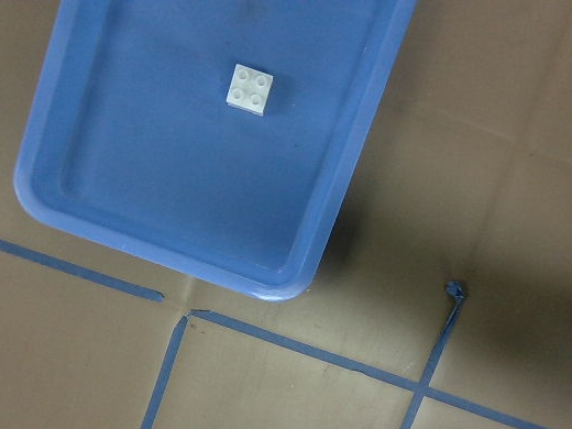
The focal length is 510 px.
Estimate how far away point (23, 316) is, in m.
0.49
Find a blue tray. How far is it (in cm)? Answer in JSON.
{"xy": [139, 164], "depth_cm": 46.6}
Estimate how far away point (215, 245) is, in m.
0.47
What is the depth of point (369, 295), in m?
0.49
